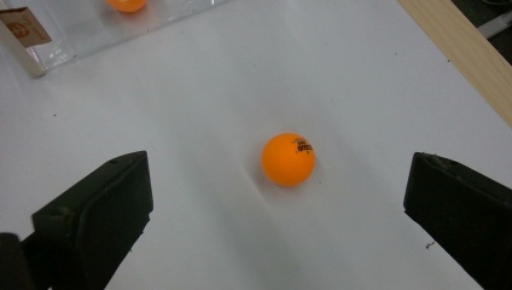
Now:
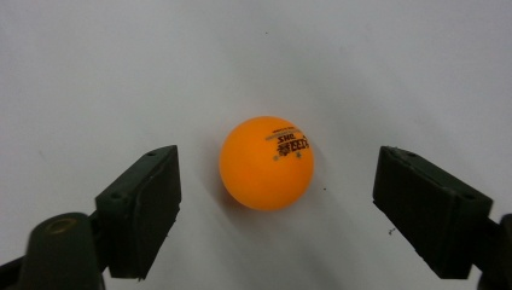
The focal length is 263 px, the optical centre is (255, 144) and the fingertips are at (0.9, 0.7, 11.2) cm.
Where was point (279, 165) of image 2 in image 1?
[298, 156]
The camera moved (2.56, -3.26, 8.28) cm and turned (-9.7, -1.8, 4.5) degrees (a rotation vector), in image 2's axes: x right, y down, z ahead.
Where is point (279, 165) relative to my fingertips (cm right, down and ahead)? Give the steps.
Match in image 1: (298, 156)
Lens distortion: small
Without the rotation = (298, 156) rotated by (9.7, 1.8, -4.5) degrees = (306, 107)
Shift in y = 107 - 165 = -58 px
Pixels from centre = 107 - 144 = -37 px
Depth = (focal length * move down - pixels from centre * move ahead) / shift = (263 * (-3.26) - (-37) * 8.28) / (-58) = (-857.38 - (-306.36)) / (-58) = -551.02 / (-58) = 9.5 cm
Right of the camera = (x - centre x) * depth / focal length = (279 - 255) * 9.5 / 263 = 0.9 cm
Down from the camera = (y - centre y) * depth / focal length = (165 - 144) * 9.5 / 263 = 0.8 cm
Offset = (right, down, depth) - fingertips = (0.9, 0.8, 9.5) - (0.9, 0.7, 11.2) = (0.0, 0.1, -1.7) cm
Is that point where the fingertips would close? yes
